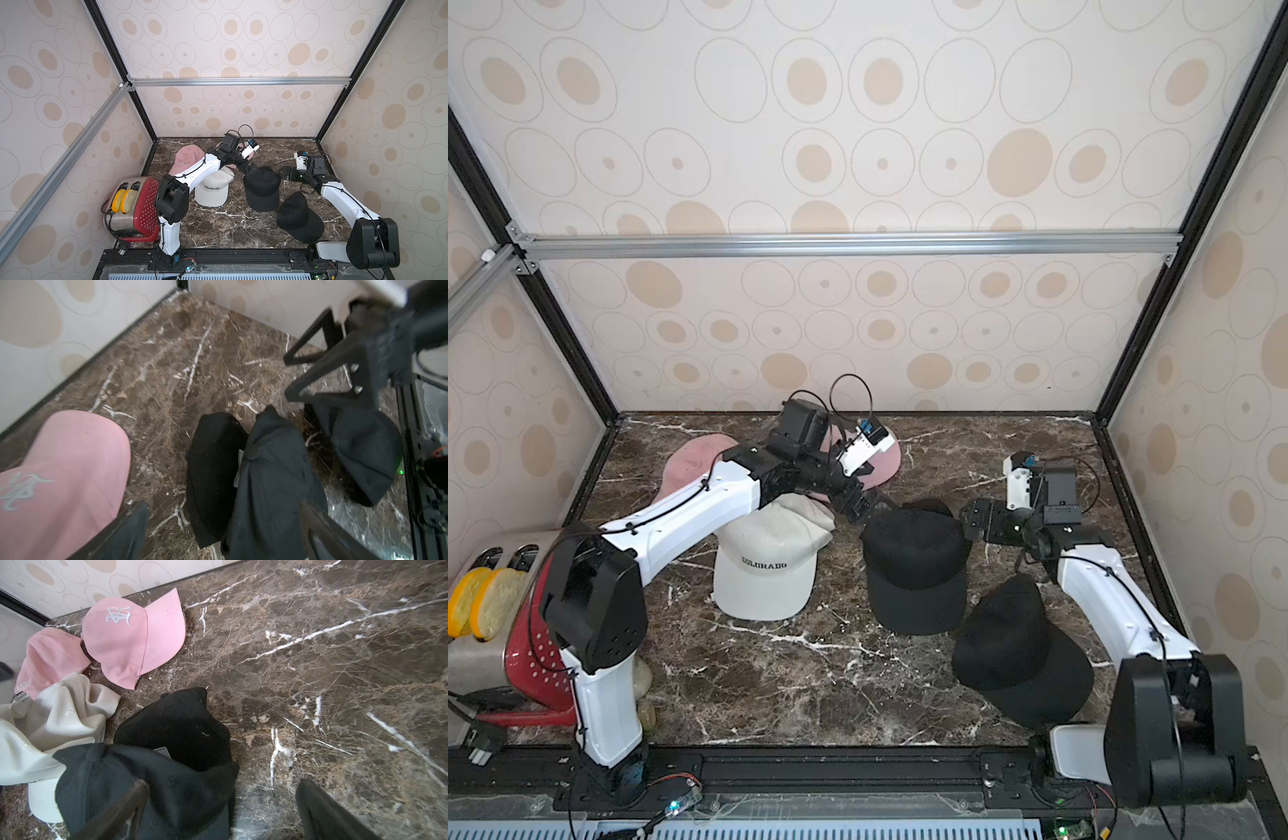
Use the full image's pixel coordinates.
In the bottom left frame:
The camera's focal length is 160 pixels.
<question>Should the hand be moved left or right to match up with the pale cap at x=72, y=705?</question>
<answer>Left.</answer>
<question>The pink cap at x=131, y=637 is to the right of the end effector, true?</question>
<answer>No.</answer>
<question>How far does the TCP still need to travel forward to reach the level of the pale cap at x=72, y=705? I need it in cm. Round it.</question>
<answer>17 cm.</answer>
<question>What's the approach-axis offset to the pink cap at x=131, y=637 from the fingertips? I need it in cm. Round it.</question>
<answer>25 cm.</answer>
